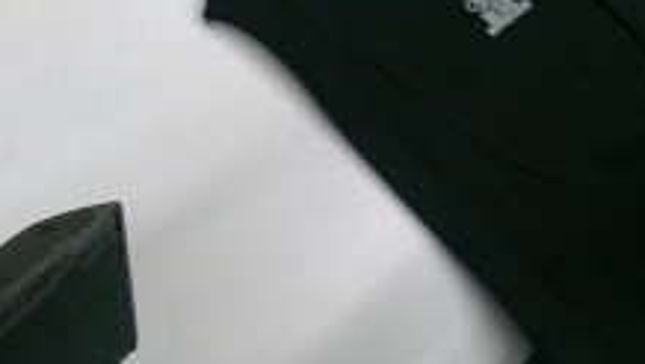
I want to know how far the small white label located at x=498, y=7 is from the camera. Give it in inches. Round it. It's about 11 in away.
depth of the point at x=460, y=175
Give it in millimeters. About 235 mm from the camera.
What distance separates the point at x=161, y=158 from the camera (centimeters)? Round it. Somewhere near 23 cm.
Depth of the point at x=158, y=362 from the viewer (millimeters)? That's 194 mm.
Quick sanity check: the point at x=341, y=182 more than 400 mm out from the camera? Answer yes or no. no
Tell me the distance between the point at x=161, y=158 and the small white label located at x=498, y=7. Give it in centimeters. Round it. Roughly 16 cm in a straight line.
